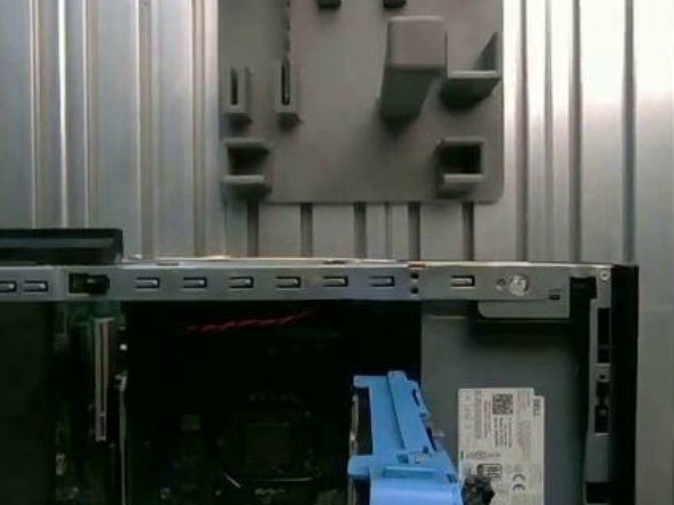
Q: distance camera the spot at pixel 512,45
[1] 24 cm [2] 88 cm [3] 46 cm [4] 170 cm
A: 3
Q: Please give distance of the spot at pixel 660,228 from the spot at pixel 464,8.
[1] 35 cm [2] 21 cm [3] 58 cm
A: 2
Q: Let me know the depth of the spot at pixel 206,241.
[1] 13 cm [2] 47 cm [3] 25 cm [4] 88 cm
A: 2
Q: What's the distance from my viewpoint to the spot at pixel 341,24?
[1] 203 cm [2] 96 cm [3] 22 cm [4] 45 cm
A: 4
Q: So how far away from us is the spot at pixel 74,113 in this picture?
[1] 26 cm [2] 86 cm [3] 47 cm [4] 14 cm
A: 3
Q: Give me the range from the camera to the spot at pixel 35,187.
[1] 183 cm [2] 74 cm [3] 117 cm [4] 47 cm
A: 4
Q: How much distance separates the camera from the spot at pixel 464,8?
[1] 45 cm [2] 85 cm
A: 1
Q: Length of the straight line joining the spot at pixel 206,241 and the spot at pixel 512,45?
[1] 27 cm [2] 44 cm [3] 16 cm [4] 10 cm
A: 1
